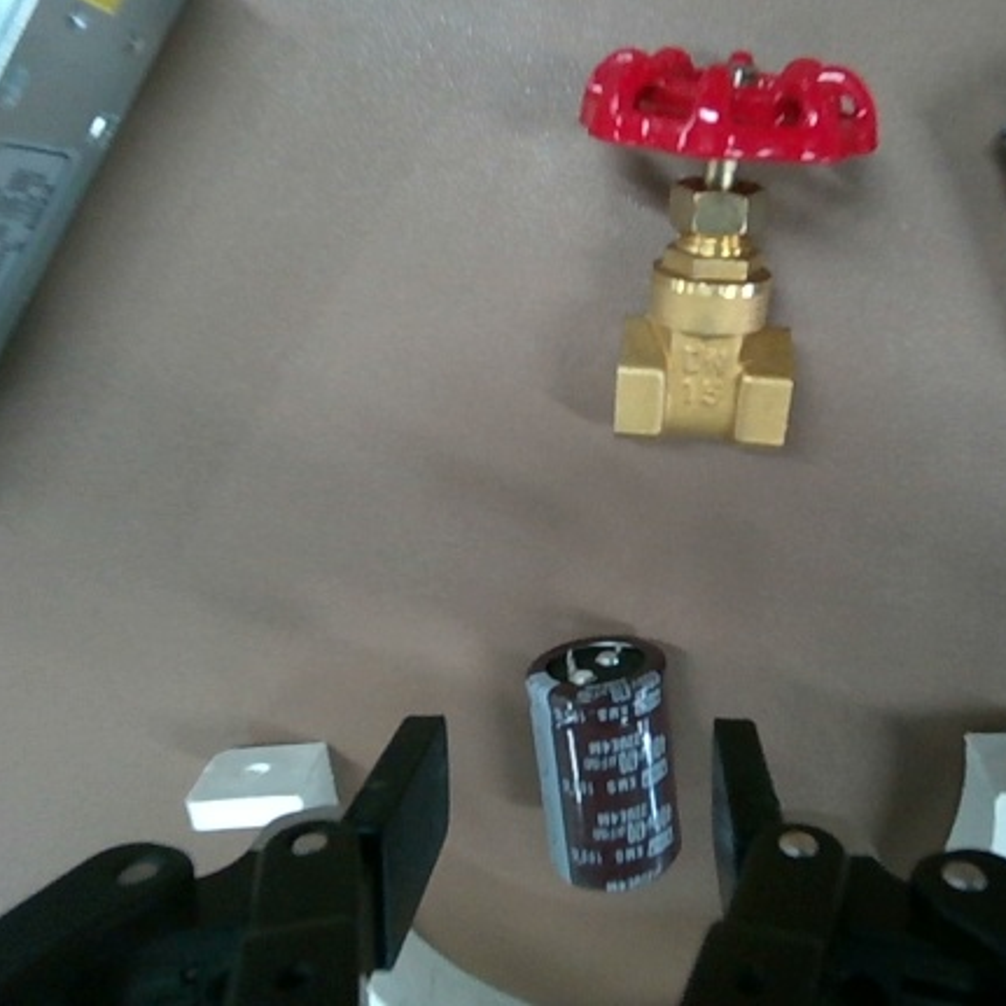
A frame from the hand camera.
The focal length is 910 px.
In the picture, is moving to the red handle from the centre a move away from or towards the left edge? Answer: Away from.
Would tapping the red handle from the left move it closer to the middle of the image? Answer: No.
